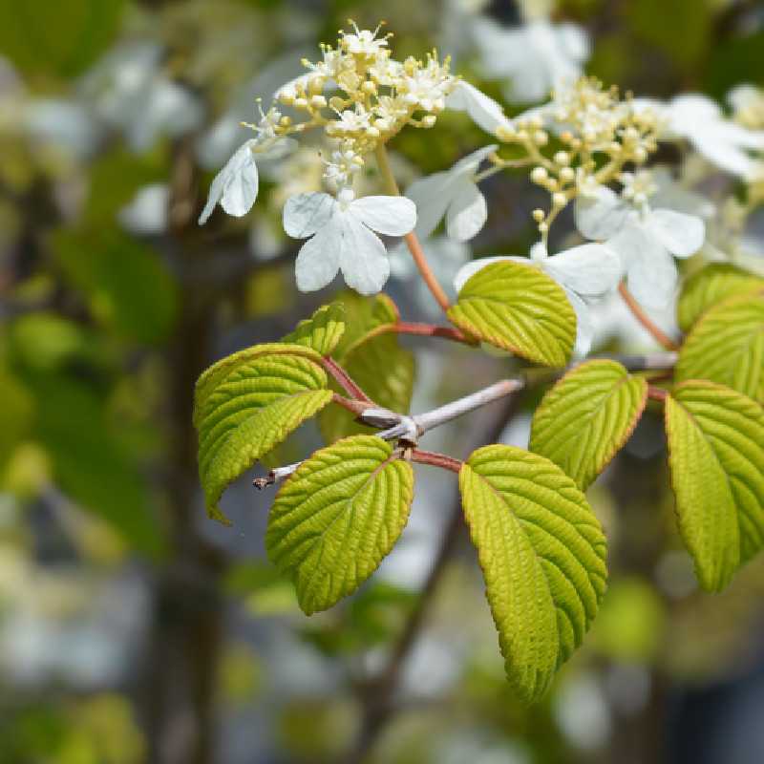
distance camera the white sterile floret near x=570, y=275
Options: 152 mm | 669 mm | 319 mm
319 mm
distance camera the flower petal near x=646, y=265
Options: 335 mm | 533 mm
335 mm
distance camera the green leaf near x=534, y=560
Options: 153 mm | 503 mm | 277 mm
277 mm
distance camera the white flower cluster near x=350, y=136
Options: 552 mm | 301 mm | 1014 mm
301 mm
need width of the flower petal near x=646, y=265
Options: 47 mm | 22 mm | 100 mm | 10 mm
10 mm
